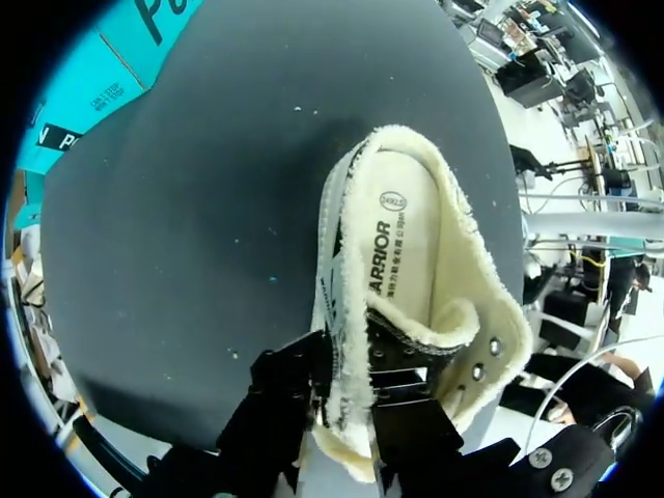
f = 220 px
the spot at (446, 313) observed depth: 12.0 cm
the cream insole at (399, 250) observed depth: 13.2 cm
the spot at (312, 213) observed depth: 14.6 cm
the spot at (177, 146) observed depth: 11.8 cm
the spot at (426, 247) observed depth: 13.2 cm
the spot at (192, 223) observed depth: 12.8 cm
